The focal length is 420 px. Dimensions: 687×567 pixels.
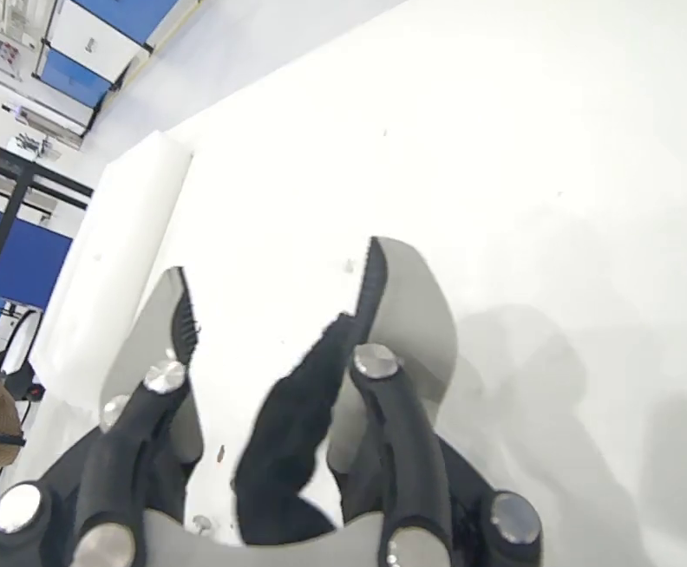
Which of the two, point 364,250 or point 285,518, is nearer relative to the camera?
point 285,518

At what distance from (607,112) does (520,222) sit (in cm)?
5.0

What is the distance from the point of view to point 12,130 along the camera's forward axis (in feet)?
12.955

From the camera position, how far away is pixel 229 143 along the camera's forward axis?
0.393 meters

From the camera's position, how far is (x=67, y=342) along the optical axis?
16.43 inches

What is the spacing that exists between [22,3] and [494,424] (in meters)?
6.254

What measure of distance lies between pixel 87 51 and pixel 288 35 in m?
3.003

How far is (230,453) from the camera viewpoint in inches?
9.45

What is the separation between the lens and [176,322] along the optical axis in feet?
0.317

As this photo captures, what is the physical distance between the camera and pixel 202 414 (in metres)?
0.271

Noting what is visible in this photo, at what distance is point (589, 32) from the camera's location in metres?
0.176

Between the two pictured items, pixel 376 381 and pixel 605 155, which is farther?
pixel 605 155

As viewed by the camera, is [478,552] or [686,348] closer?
[478,552]

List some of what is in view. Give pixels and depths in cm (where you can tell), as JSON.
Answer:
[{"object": "flat white slab", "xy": [128, 249], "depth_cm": 39.1}, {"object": "sleeve", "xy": [294, 430]}]

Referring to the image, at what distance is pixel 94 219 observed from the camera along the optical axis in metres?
0.501

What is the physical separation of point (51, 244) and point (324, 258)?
241.8cm

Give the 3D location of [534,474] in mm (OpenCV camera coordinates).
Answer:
(59, 60, 139)

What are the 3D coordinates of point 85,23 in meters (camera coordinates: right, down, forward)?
(-2.295, -2.325, 3.299)
